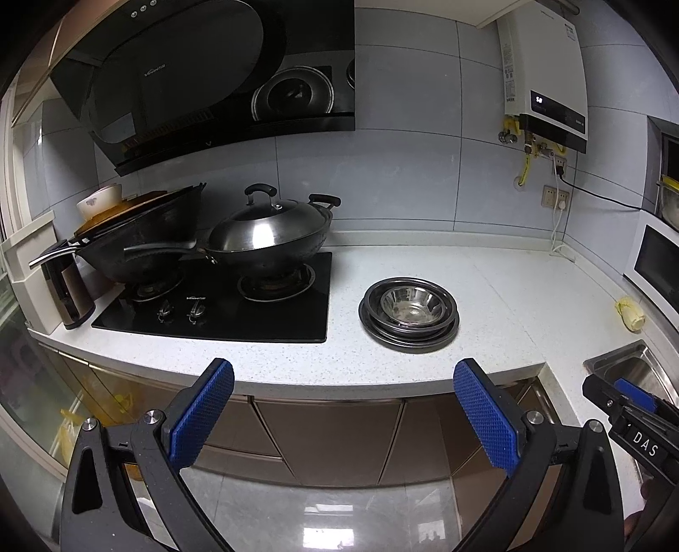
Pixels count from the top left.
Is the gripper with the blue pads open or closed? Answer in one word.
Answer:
Open
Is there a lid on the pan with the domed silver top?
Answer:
Yes, a shiny metal lid covers the pan.
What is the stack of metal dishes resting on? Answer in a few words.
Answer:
On the white countertop
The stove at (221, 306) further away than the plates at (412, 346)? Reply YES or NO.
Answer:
YES
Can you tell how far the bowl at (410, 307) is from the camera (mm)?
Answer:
Its depth is about 528 mm.
